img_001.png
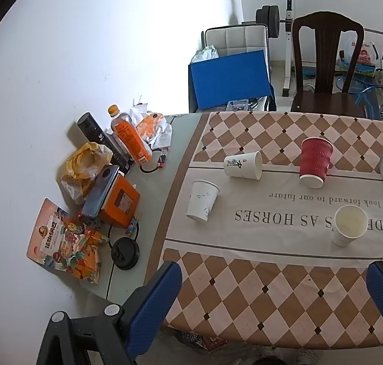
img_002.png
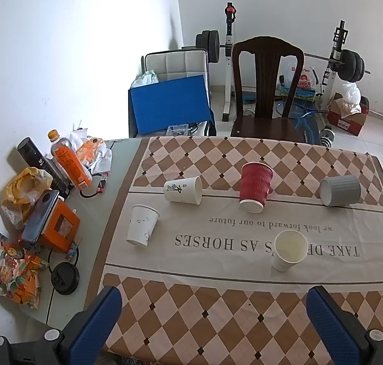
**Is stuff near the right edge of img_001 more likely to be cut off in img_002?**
no

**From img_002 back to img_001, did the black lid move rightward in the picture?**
yes

